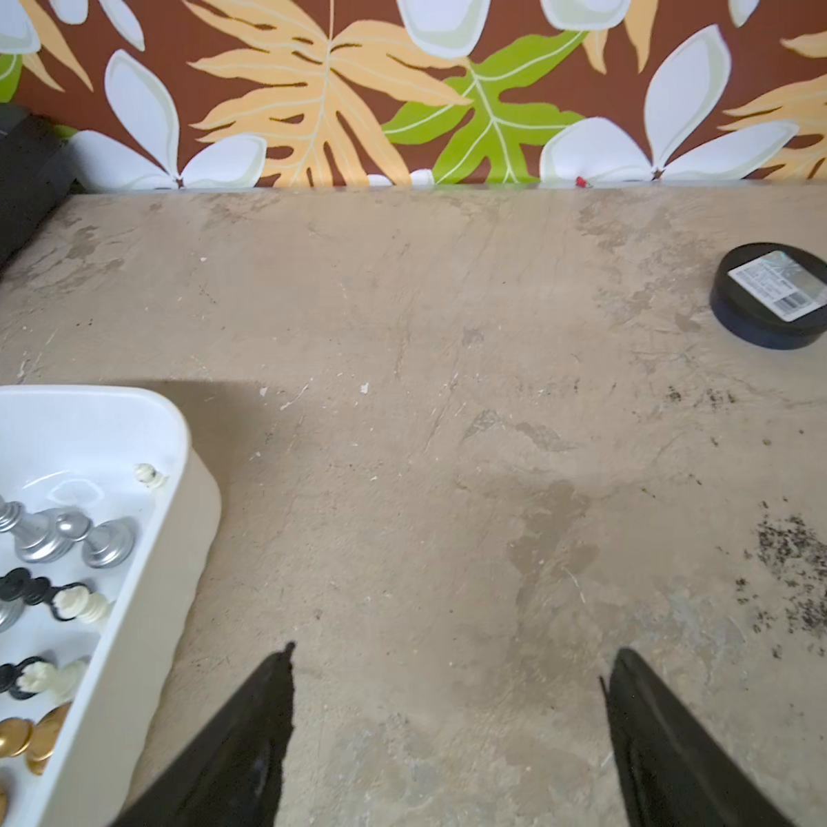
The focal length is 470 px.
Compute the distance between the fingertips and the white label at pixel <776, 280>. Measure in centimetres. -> 35.3 centimetres
